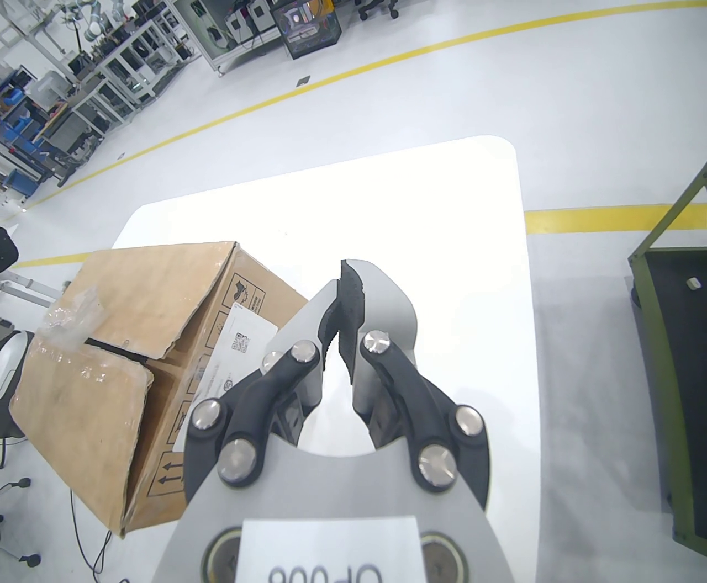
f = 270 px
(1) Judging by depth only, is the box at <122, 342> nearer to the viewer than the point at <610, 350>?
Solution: Yes.
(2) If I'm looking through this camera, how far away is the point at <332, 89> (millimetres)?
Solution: 1844
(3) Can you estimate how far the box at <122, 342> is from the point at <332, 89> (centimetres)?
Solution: 215.6
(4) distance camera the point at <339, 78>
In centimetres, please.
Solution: 187.4
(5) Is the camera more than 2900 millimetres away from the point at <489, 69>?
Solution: No.
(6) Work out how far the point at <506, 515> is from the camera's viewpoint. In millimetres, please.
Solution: 208
